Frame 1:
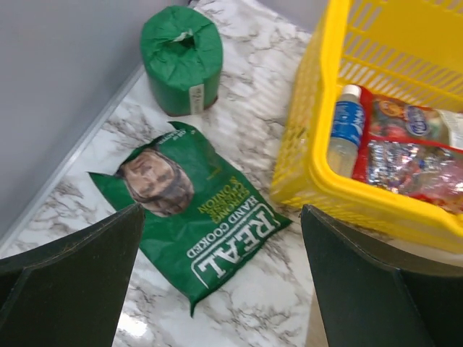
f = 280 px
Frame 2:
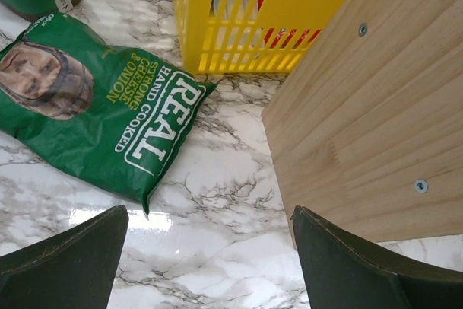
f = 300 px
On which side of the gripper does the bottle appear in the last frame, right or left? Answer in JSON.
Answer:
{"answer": "left"}
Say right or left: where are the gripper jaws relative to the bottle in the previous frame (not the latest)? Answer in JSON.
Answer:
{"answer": "left"}
